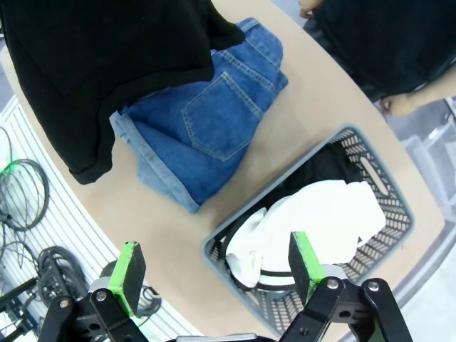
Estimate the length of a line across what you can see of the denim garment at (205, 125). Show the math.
True size ≈ 31.6 cm
Edge pixels: (137, 175), (280, 72)
Apparent size = √((280 − 137)² + (175 − 72)²) = 176 px
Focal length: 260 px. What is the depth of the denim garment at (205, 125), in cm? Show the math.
Depth = focal length × true size / apparent size = 260 × 31.6 / 176 = 46.7 cm
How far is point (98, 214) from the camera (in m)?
0.487
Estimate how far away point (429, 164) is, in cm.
124.0
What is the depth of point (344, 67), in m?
0.607
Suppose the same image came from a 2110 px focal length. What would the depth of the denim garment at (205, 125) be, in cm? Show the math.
Depth = focal length × true size / apparent size = 2110 × 31.6 / 176 = 378.8 cm
